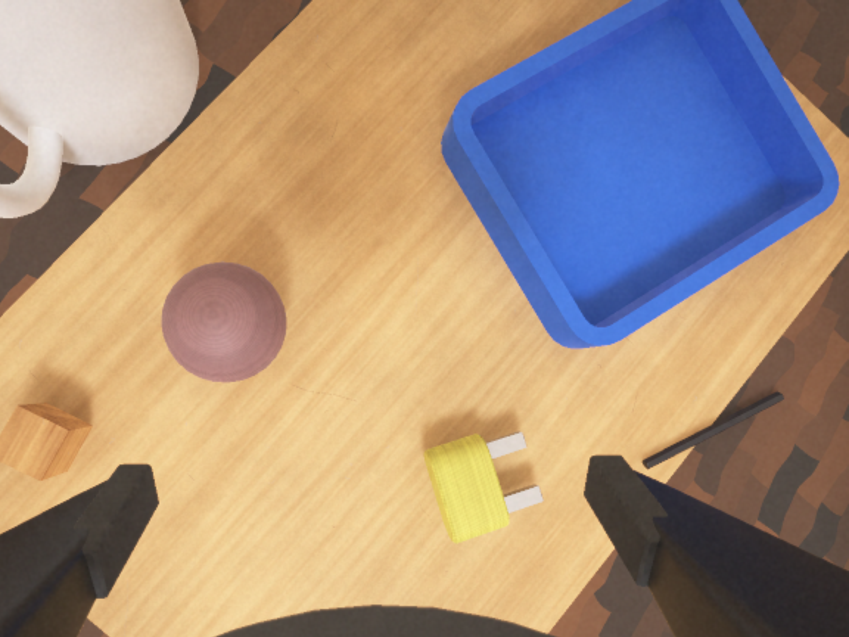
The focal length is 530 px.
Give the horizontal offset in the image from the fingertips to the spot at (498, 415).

53 millimetres right, approximately.

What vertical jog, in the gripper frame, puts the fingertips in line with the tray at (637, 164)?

53 millimetres up relative to the gripper axis.

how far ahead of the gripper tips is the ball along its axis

69 millimetres.

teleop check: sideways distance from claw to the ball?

Approximately 47 millimetres left.

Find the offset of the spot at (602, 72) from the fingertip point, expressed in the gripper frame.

Move the gripper 101 millimetres right, 89 millimetres up and 164 millimetres forward.

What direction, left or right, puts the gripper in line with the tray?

Right, I think.

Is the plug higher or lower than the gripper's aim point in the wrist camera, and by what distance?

Offset is 56 millimetres down.

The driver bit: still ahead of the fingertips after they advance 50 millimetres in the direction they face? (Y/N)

Y

